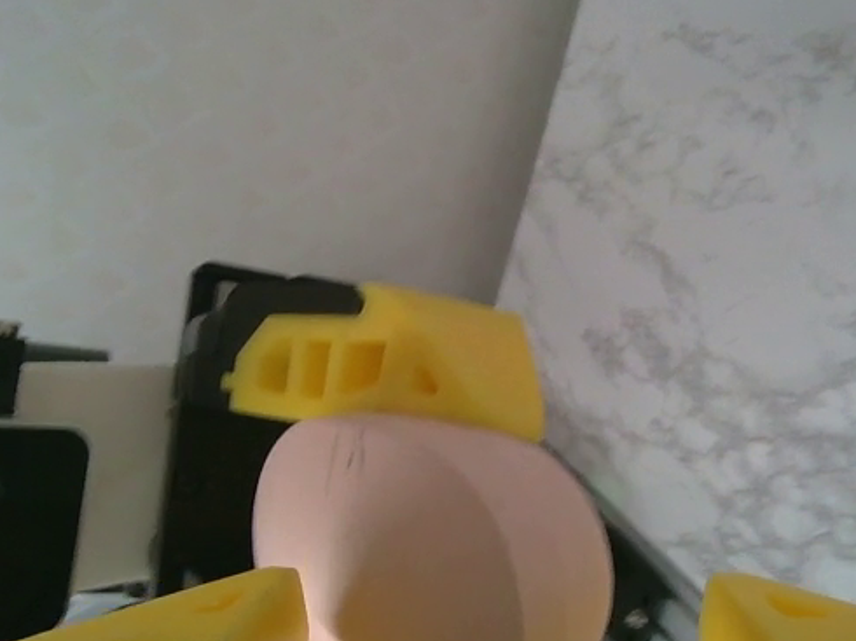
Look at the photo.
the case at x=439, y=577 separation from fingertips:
0.01m
